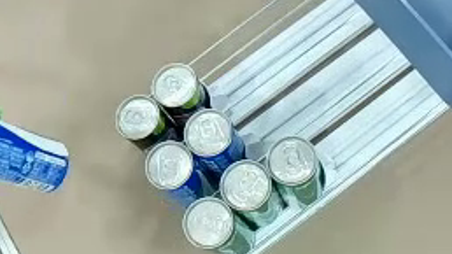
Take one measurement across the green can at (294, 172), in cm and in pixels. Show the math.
Physical size ≈ 4.9 cm
Endpoints: (275, 182), (319, 160)
Size in pixels = √((319 − 275)² + (182 − 160)²) = 49 px
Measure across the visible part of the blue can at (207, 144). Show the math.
Physical size ≈ 4.9 cm
Endpoints: (194, 155), (231, 126)
Size in pixels = √((231 − 194)² + (155 − 126)²) = 47 px
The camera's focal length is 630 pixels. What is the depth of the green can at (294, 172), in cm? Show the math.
Depth = focal length × physical size ÷ size in pixels = 630 × 4.9 ÷ 49 = 63.0 cm
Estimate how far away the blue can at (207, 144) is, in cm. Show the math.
Depth = focal length × physical size ÷ size in pixels = 630 × 4.9 ÷ 47 = 65.7 cm
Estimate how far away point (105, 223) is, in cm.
77.8
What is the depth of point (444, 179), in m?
0.746
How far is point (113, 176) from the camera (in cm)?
79.9
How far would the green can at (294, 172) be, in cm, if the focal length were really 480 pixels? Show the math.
Depth = focal length × physical size ÷ size in pixels = 480 × 4.9 ÷ 49 = 48.0 cm
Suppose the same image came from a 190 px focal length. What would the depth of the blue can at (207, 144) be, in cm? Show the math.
Depth = focal length × physical size ÷ size in pixels = 190 × 4.9 ÷ 47 = 19.8 cm
